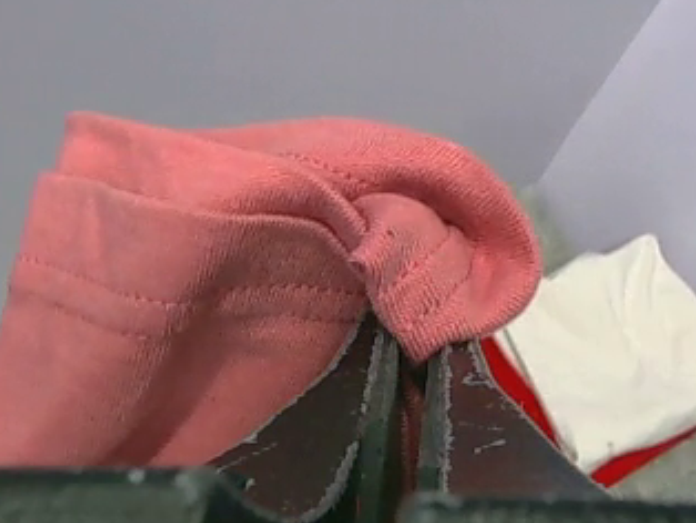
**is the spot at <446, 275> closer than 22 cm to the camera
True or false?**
true

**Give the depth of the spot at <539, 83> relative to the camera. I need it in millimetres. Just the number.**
902

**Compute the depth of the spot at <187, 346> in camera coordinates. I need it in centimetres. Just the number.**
14.6

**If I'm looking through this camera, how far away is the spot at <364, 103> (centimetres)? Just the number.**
77.1

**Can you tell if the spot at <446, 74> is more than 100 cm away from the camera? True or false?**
false

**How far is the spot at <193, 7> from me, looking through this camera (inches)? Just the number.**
23.2

